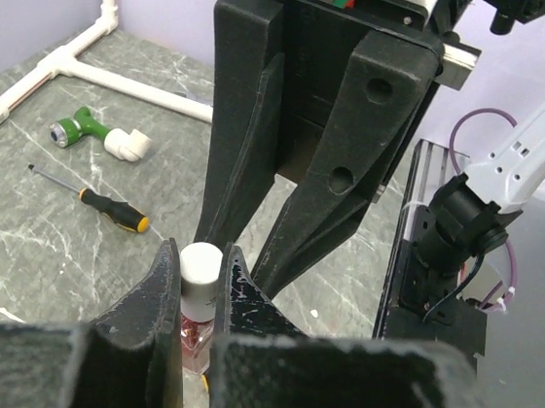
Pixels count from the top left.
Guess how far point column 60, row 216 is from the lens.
0.517m
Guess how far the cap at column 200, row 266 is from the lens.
0.114m
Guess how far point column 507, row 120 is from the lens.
0.760m
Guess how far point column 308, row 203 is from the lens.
0.149m
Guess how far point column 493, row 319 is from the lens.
0.578m
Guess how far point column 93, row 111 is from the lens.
0.667m
